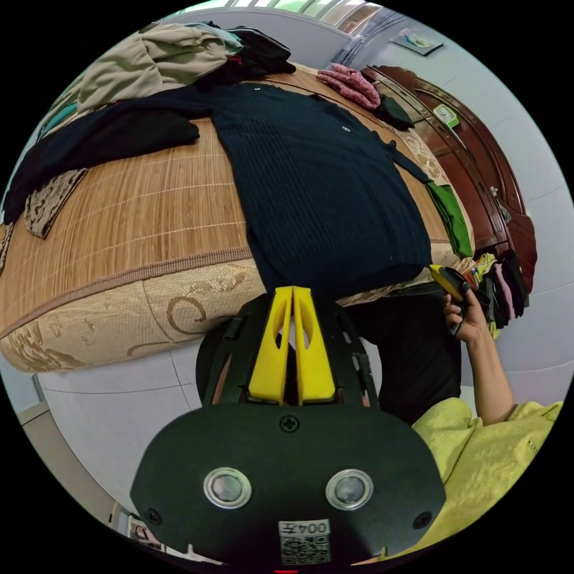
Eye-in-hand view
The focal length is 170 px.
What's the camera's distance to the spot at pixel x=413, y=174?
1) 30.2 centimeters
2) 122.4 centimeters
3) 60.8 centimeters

3) 60.8 centimeters

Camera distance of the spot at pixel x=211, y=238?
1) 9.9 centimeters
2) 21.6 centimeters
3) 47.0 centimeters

2) 21.6 centimeters

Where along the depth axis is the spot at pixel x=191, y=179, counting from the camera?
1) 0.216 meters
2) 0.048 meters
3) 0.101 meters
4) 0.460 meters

1) 0.216 meters

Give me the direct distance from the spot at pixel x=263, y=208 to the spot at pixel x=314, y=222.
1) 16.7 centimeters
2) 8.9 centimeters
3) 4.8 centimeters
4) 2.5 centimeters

2) 8.9 centimeters

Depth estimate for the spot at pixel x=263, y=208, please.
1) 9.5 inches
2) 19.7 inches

1) 9.5 inches

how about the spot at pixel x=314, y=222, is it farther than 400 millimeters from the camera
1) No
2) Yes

1) No

